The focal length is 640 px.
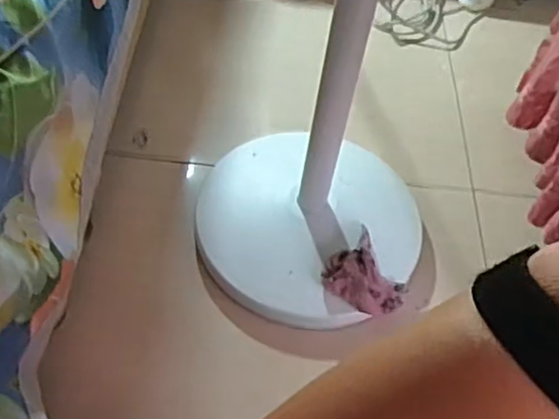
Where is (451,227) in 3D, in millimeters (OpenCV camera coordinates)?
(259, 26, 988)

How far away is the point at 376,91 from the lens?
115.2 cm

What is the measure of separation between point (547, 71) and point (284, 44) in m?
0.586

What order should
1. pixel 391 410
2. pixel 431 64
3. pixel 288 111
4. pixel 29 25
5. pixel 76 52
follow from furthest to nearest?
pixel 288 111 > pixel 431 64 > pixel 76 52 > pixel 29 25 > pixel 391 410

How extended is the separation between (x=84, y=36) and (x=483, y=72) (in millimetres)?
880

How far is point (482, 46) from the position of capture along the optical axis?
4.201 ft

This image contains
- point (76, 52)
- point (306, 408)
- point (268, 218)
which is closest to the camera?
point (306, 408)

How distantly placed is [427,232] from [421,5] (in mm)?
587

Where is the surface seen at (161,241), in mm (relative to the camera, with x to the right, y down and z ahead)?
(-168, 45, 898)

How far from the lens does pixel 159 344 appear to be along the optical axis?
0.824 metres

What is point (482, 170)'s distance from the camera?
3.498 feet

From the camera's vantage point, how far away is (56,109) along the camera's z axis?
0.487 m

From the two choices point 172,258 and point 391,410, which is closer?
point 391,410

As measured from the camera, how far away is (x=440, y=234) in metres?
0.974

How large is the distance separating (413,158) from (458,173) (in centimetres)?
7.4

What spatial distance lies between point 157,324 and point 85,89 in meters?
0.382

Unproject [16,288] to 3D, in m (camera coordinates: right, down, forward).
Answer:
(-0.166, 0.050, 0.394)

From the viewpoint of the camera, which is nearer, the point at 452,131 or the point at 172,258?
the point at 172,258

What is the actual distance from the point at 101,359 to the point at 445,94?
75.9cm

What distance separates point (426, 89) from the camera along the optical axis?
46.24 inches

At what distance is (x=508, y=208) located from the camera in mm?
1021

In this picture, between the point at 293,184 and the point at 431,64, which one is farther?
the point at 431,64

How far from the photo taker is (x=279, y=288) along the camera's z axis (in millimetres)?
852
